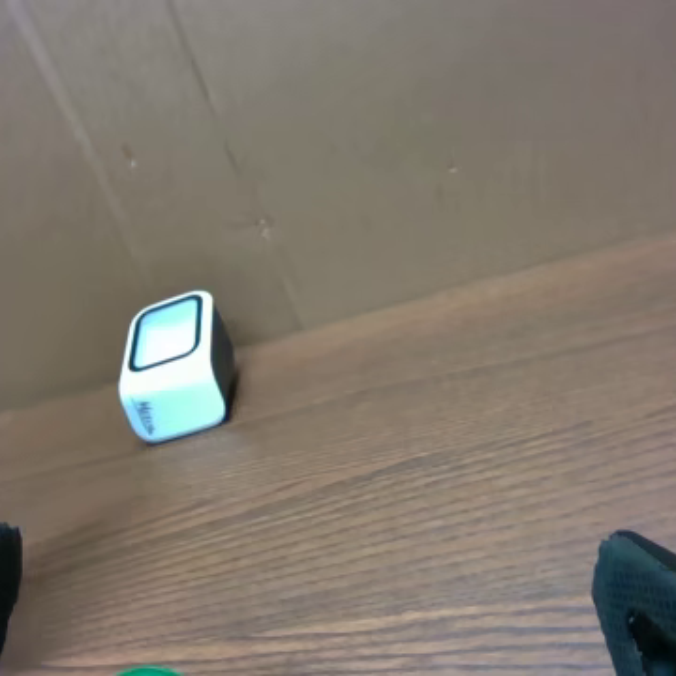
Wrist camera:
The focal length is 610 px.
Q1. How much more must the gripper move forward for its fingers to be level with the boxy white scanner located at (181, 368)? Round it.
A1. 39 cm.

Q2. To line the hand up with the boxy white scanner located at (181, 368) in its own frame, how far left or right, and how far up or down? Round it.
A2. Left 11 cm, then down 17 cm.

